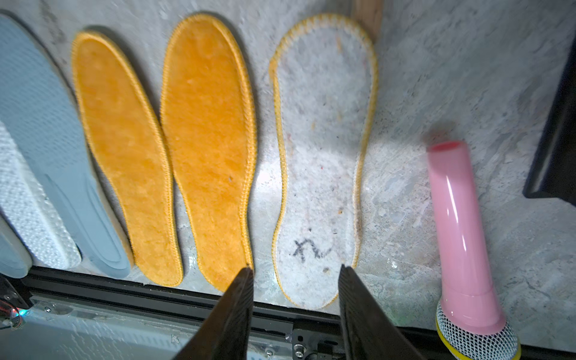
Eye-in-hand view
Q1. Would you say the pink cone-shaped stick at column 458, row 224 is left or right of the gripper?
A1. Right, I think.

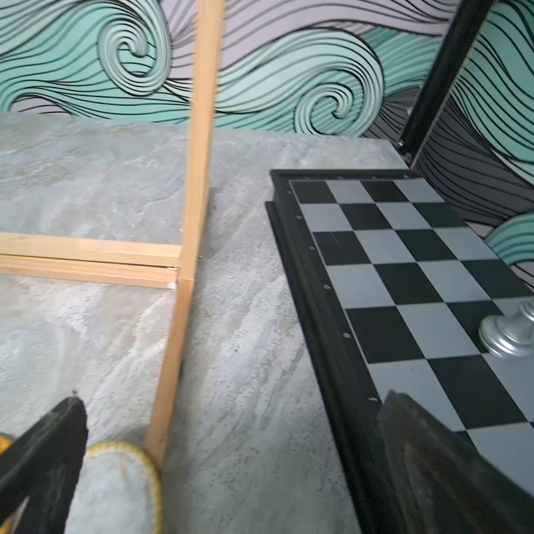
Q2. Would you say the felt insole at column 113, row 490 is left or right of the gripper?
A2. Left, I think.

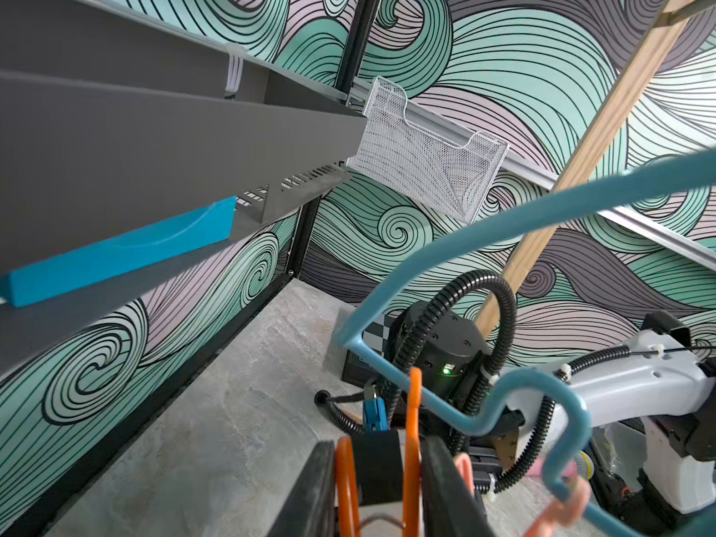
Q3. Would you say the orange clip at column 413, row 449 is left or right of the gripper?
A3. Right, I think.

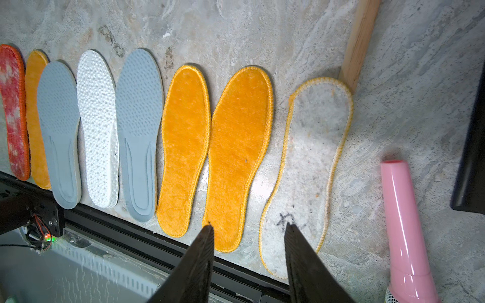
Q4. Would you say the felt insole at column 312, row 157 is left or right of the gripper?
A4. Right, I think.

